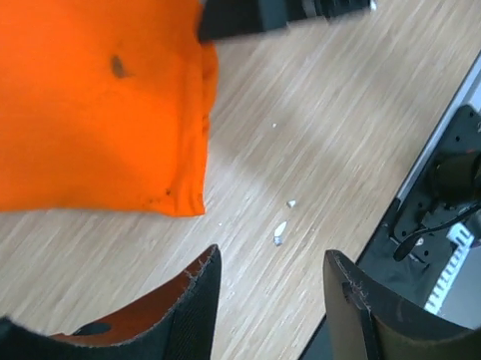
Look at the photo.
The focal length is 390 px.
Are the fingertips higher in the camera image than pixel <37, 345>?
yes
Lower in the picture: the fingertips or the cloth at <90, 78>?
the fingertips
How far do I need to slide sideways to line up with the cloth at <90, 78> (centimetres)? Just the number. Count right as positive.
-14.9
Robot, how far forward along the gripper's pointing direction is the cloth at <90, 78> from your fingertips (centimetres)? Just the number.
19.7
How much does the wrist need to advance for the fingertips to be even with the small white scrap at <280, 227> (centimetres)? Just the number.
15.4
